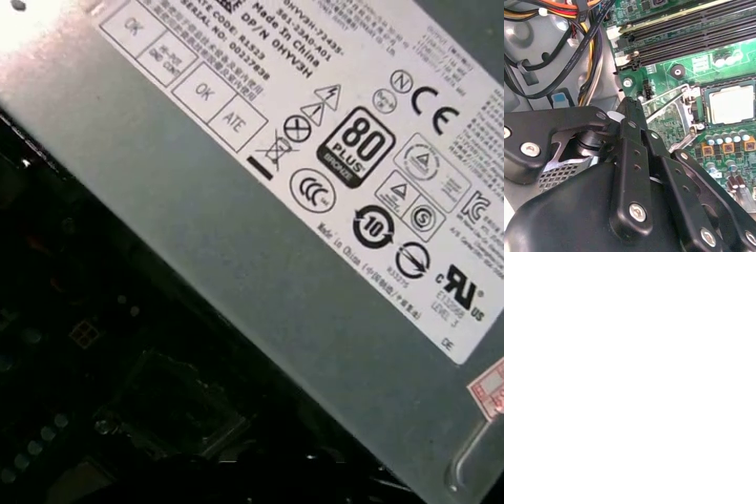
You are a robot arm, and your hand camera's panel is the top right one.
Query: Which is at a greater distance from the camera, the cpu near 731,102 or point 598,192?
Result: cpu near 731,102
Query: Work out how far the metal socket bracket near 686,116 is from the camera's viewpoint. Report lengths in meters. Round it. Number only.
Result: 0.20
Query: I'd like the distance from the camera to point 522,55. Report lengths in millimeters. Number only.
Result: 197
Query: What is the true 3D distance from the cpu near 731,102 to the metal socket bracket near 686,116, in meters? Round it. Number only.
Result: 0.04
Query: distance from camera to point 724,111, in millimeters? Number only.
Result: 185
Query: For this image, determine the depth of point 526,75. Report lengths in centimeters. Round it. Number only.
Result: 21
